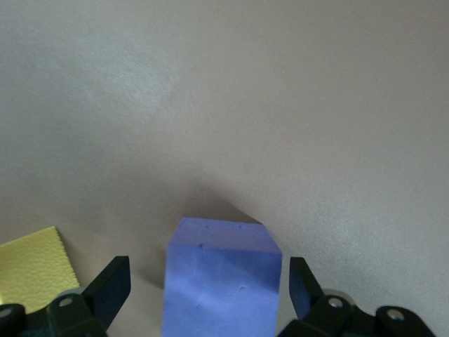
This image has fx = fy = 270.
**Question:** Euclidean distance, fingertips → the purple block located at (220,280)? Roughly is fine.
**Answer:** 3 cm

